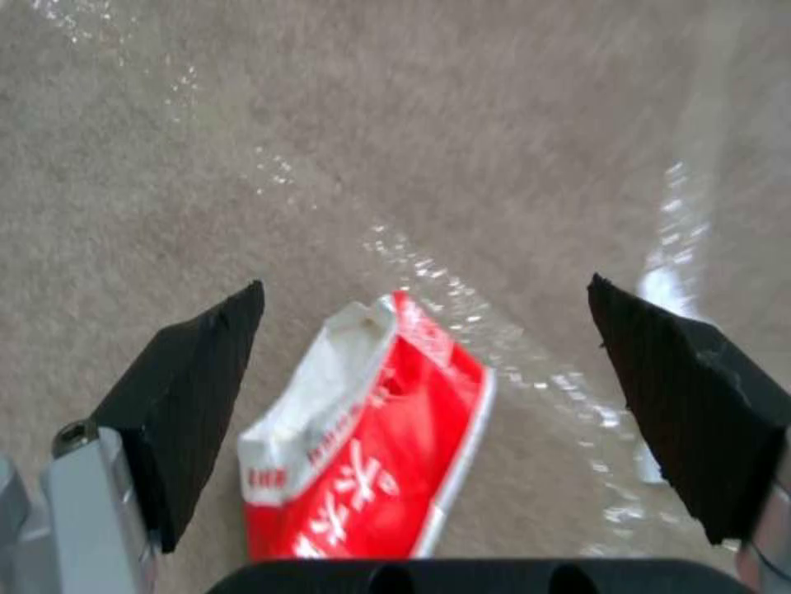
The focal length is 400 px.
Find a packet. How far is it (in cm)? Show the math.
Pixel: (371, 446)
Edge pixels: (275, 402), (461, 484)
Size in the image = sqrt((461 - 275)^2 + (484 - 402)^2) = 203 px
Physical size ≈ 10.6 cm
Depth = focal length * physical size / size in the image = 400 * 10.6 / 203 = 20.9 cm
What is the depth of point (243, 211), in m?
0.26
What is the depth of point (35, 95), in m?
0.26
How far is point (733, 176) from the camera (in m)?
0.36
